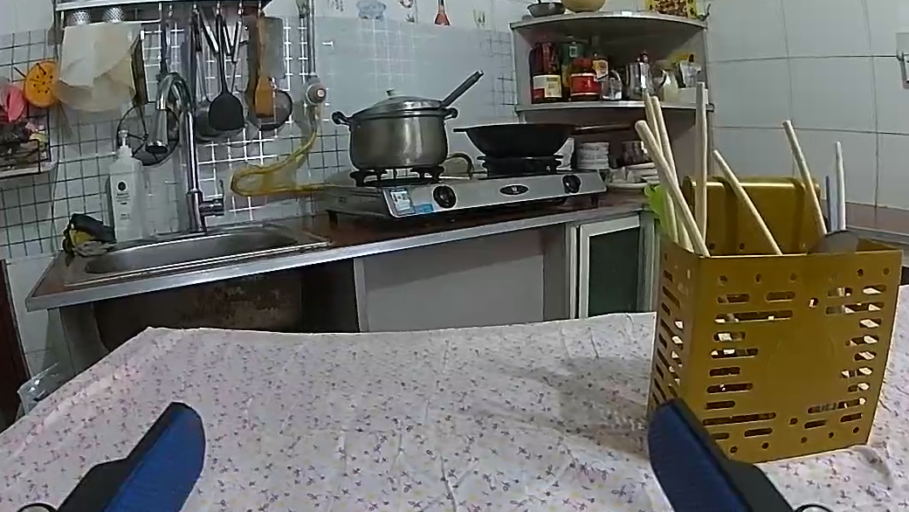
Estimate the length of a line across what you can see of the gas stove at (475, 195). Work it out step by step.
True size ≈ 77.4 cm
Edge pixels: (324, 202), (605, 189)
Apparent size = √((605 − 324)² + (202 − 189)²) = 281 px
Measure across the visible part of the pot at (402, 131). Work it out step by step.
True size ≈ 17.8 cm
Edge pixels: (406, 95), (423, 168)
Apparent size = √((423 − 406)² + (168 − 95)²) = 75 px
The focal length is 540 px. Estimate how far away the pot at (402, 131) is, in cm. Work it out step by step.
Depth = focal length × true size ÷ apparent size = 540 × 17.8 ÷ 75 = 128.2 cm
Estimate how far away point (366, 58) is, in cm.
158.1
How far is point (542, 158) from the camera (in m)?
1.47
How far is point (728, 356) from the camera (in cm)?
25.5
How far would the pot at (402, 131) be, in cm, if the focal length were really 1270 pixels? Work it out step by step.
Depth = focal length × true size ÷ apparent size = 1270 × 17.8 ÷ 75 = 301.4 cm
